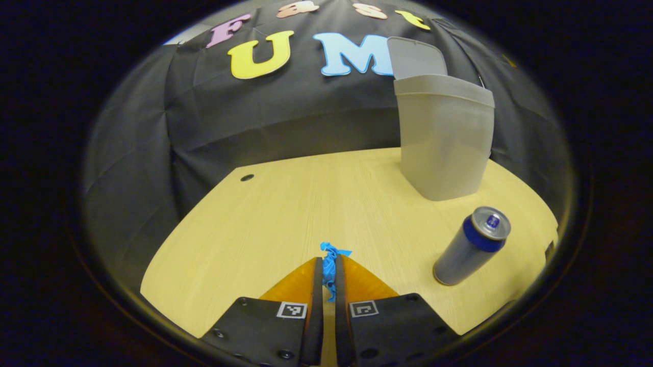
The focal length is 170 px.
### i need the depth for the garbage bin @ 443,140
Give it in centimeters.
24.6

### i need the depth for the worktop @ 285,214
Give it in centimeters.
35.2

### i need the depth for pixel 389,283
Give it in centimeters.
17.8

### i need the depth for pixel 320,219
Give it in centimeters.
32.5

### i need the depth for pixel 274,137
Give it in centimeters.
65.6

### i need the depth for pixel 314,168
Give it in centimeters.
56.1

